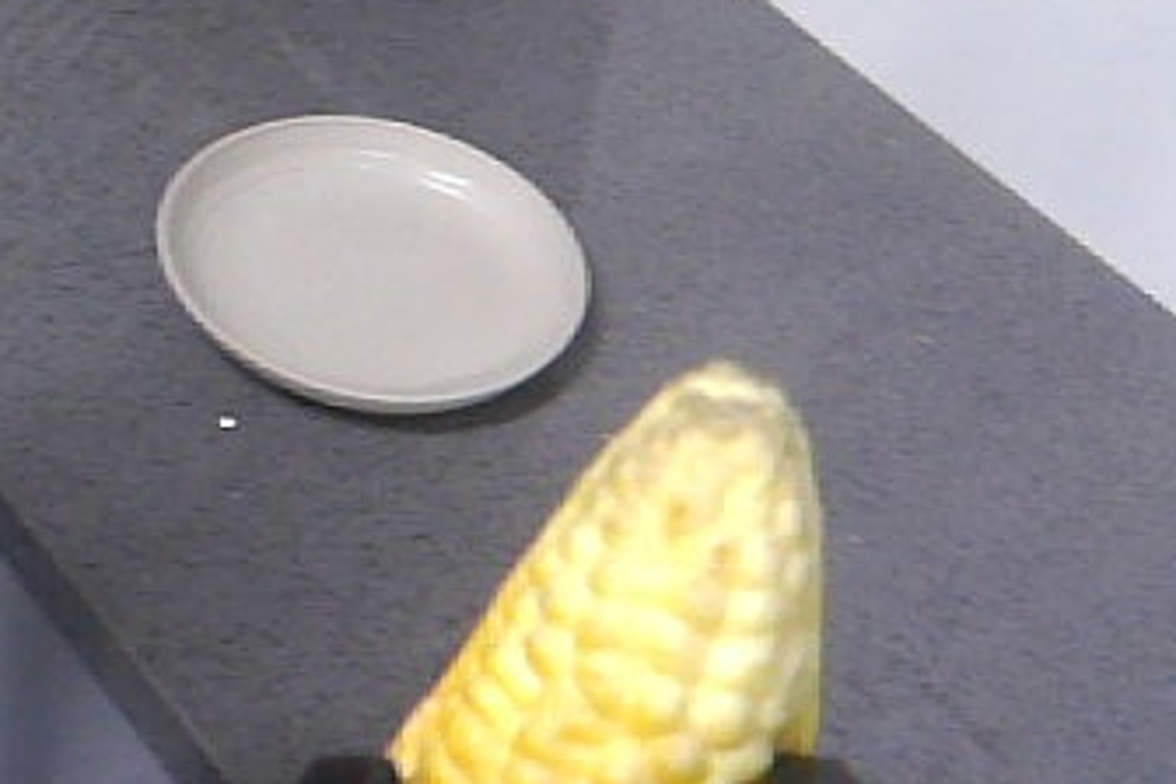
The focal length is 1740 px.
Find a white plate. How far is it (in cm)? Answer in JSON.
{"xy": [362, 260], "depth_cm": 81.7}
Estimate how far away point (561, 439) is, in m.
0.78
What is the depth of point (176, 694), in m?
0.64
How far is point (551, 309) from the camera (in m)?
0.81
